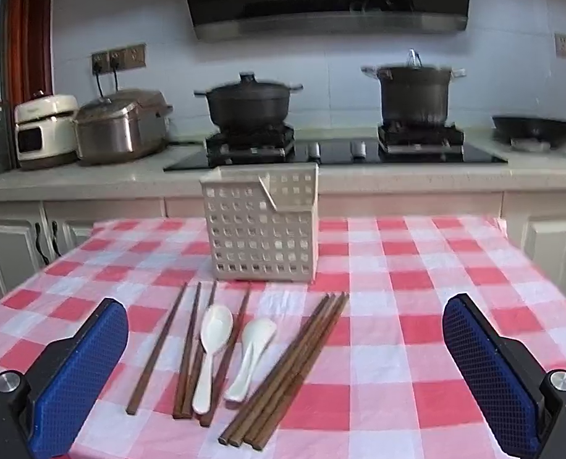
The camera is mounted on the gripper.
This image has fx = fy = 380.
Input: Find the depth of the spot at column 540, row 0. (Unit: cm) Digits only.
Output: 99.2
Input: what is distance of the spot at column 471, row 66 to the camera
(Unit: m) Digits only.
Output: 1.135
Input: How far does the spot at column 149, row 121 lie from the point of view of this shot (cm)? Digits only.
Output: 108.9
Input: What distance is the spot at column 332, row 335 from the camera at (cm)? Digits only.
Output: 40.0
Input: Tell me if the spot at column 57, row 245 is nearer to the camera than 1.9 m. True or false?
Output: True
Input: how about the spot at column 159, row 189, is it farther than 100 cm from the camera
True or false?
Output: False
